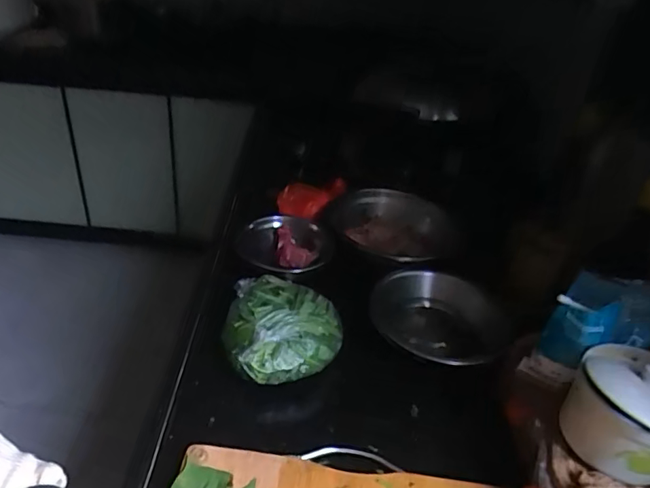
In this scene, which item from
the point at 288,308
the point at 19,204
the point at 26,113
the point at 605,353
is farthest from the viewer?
the point at 19,204

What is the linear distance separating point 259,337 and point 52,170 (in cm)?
166.3

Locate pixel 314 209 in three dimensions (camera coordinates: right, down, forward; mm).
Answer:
(-21, -61, 872)

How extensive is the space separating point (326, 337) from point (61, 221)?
175.1 centimetres

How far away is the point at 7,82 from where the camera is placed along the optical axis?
5.365 feet

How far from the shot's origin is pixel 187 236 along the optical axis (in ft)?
6.200

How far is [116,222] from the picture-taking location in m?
1.945

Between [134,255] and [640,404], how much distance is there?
1860 mm

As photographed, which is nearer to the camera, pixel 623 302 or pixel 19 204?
pixel 623 302

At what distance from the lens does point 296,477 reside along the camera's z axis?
469mm

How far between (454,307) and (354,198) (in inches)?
10.61

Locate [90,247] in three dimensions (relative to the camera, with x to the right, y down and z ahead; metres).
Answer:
(-0.990, 0.016, 1.987)

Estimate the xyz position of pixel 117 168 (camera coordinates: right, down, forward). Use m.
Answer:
(-0.801, -0.289, 1.821)

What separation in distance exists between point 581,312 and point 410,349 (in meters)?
0.201

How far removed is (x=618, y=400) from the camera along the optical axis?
1.348 feet

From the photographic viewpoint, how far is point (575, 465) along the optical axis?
1.502ft

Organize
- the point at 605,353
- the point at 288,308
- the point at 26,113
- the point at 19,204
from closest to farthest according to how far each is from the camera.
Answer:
the point at 605,353
the point at 288,308
the point at 26,113
the point at 19,204

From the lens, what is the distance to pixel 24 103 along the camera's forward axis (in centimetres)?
168.4

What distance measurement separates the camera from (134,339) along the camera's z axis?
197.4 centimetres

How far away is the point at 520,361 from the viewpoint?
549 mm

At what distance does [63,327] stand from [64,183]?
611 millimetres

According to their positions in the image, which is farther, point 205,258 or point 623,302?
point 205,258
